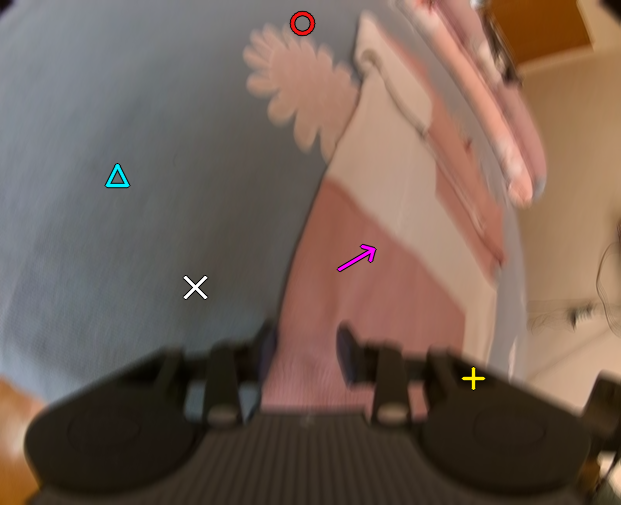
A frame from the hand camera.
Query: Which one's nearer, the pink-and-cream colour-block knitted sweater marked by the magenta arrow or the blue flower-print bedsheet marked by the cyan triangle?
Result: blue flower-print bedsheet
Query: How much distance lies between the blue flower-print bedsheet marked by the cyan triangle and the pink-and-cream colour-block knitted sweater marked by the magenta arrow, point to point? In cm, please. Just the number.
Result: 16.6
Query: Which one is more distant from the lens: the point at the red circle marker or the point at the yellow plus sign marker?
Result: point at the red circle marker
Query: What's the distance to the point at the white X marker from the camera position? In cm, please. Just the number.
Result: 11.6
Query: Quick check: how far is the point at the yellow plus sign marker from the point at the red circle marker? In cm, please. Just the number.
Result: 28.7
